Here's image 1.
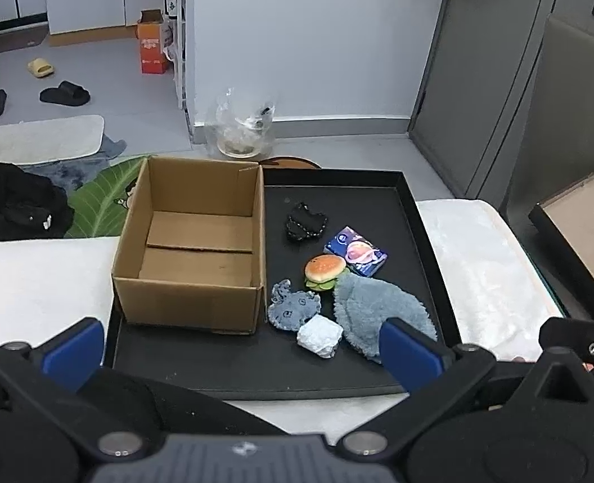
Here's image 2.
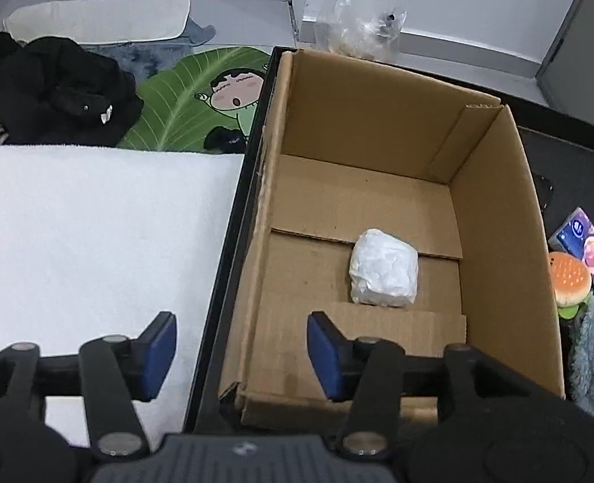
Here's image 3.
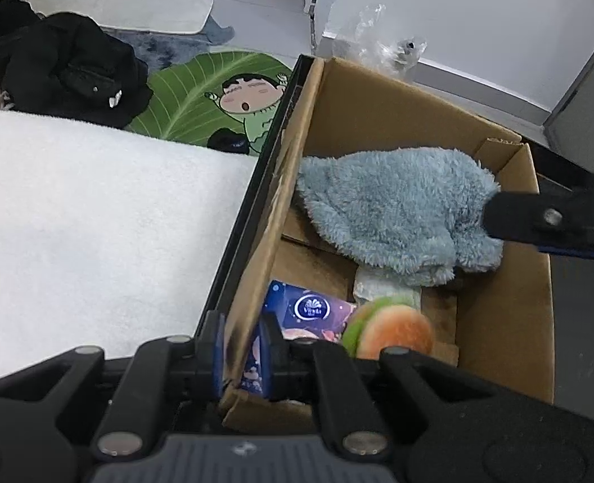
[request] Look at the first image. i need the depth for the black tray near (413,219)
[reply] Roughly 62.0 cm.
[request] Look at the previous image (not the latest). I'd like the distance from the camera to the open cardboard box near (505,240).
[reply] The depth is 23.4 cm.
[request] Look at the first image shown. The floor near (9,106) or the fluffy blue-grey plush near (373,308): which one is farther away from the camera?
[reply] The floor is the more distant one.
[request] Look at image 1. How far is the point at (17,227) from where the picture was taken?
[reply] It's 95.3 cm away.
